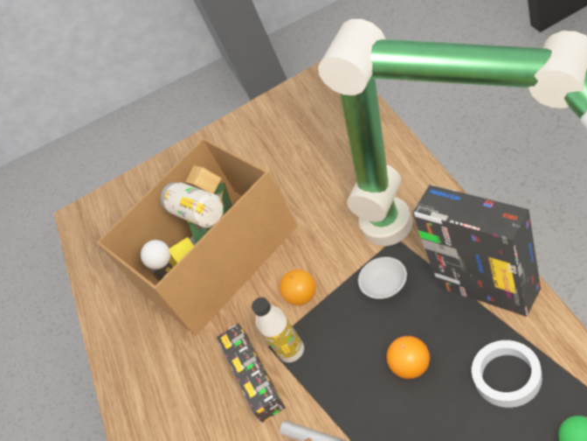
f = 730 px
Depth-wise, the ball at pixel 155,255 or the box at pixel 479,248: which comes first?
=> The box
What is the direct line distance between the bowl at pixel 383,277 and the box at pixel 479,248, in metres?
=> ~0.26 m
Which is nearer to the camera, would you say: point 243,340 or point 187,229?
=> Point 243,340
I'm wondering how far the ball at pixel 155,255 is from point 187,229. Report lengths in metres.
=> ~0.21 m
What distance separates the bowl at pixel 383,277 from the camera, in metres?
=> ~1.34 m
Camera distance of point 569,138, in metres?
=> ~2.59 m
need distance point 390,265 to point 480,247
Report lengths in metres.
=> ~0.26 m
